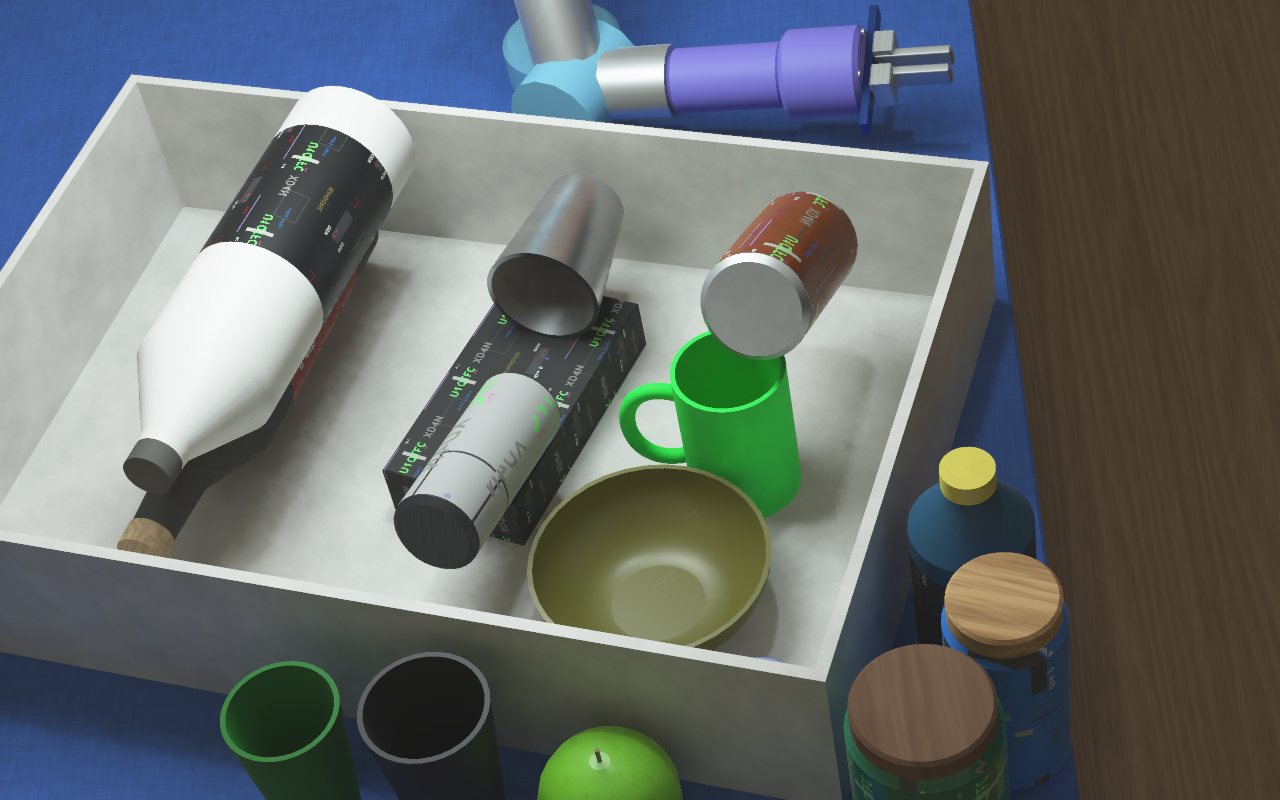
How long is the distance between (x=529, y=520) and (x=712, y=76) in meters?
0.35

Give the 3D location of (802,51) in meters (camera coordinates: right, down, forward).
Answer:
(0.108, -0.232, 1.606)

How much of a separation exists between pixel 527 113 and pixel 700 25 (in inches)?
7.96

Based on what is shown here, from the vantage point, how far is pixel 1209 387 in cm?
259.6

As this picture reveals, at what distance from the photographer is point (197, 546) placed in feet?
4.99

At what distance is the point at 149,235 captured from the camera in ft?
5.59

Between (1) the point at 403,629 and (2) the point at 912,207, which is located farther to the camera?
(2) the point at 912,207

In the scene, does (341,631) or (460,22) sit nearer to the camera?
(341,631)

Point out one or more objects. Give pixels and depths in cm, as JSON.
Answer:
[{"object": "cup", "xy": [567, 239], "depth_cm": 150.6}, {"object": "bowl", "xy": [653, 557], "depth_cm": 145.6}]

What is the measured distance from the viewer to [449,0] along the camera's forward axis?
1872 millimetres

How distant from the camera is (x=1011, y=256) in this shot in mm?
2772

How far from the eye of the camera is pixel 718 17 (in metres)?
1.81

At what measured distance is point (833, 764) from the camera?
1.29 metres

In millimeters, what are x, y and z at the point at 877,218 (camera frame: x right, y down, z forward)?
(152, -116, 1540)

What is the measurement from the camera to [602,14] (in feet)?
5.83

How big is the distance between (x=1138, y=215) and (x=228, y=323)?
1603 millimetres

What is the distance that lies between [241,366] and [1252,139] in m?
1.75

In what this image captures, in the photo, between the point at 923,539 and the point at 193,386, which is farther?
the point at 193,386
